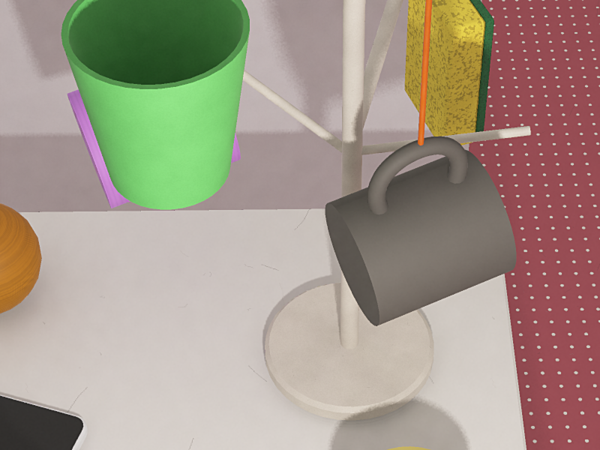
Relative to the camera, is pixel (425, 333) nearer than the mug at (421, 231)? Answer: no
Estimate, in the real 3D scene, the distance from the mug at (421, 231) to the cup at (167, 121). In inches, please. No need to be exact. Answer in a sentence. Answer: My estimate is 8 inches.
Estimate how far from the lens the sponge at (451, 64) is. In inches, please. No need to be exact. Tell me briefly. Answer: About 41 inches from the camera.
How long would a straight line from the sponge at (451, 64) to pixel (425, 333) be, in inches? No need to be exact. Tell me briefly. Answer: 7 inches
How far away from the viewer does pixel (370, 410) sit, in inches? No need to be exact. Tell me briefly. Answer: 40 inches from the camera.
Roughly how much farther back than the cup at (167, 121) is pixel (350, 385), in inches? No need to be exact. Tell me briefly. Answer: Close to 14 inches.
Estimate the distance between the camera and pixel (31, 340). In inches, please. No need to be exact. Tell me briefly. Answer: Looks like 43 inches.
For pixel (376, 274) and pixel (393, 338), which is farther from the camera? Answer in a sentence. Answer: The more distant is pixel (393, 338).
